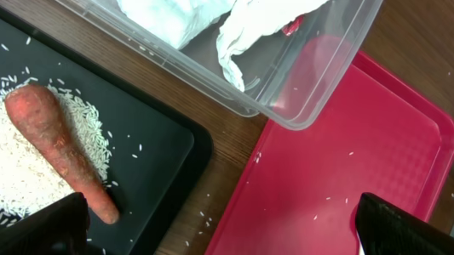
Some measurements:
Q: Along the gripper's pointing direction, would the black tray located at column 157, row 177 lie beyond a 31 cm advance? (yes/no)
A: No.
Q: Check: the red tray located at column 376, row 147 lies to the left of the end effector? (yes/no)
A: No.
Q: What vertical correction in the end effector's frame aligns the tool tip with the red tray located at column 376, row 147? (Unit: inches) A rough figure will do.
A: Down by 5 in.
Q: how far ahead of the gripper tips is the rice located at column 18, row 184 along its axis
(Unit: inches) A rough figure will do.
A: 5 in.
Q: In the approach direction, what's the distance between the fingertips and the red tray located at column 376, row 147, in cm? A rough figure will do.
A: 24 cm.
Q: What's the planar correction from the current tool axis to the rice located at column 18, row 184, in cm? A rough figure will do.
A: Left by 19 cm / down by 10 cm.
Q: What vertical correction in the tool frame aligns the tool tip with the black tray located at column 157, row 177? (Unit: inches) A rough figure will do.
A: Down by 5 in.
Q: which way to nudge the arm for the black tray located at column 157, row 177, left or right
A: Left.
